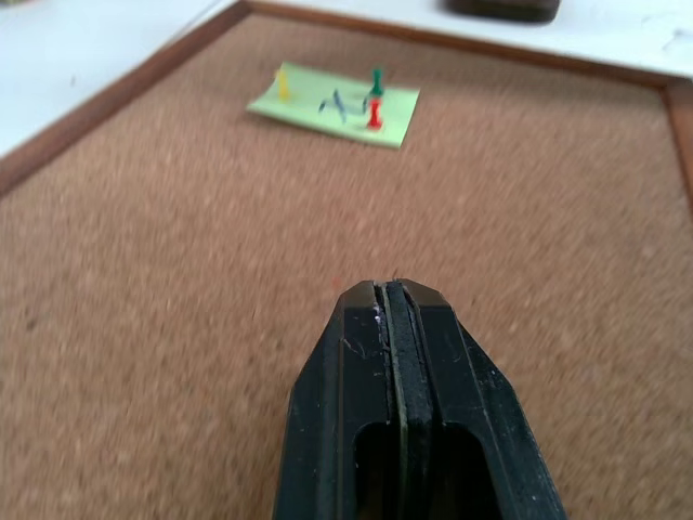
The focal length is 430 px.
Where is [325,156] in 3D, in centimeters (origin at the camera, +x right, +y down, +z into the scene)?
(-0.9, -4.6, 18.5)

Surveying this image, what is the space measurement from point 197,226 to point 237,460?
3.36 inches

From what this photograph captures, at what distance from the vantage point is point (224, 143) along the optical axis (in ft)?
0.62

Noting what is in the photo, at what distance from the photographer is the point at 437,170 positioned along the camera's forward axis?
0.595ft

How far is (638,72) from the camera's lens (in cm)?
24.3

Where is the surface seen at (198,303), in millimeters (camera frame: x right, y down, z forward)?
(-47, 13, 135)

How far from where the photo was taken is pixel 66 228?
0.15 metres

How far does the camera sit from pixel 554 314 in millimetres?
135

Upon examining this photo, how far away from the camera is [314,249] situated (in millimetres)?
150

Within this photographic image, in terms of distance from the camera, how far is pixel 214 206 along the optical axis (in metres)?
0.16

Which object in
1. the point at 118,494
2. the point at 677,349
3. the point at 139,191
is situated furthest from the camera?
the point at 139,191

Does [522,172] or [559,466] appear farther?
[522,172]

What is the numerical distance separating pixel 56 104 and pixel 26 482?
20.4 cm

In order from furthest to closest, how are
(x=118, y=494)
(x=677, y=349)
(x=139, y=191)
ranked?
(x=139, y=191) > (x=677, y=349) > (x=118, y=494)

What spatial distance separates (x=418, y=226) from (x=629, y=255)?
0.08 m

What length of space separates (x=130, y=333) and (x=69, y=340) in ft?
0.06

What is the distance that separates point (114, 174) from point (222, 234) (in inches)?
2.39

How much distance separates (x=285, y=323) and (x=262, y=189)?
0.210 feet

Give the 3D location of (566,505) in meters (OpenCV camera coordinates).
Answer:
(0.053, 0.058, 0.100)

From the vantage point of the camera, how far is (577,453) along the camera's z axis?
0.11m

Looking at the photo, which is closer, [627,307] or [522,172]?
[627,307]

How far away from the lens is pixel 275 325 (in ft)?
0.43

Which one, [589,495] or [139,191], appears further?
[139,191]
